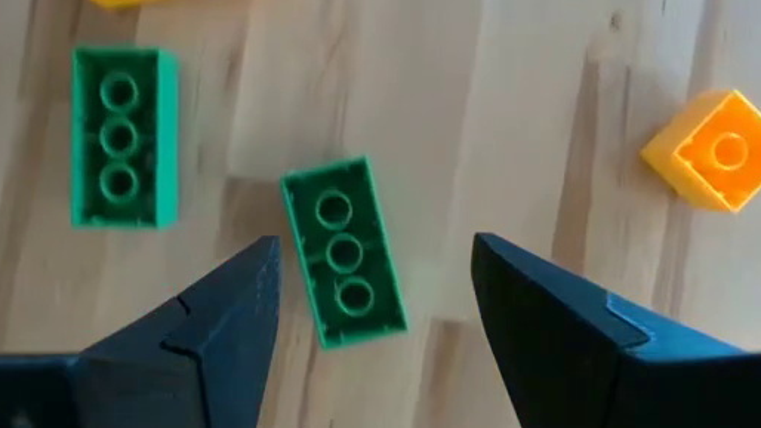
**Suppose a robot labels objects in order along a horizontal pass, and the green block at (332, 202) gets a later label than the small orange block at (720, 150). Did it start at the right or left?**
right

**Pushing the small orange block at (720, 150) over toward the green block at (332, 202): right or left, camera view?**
left

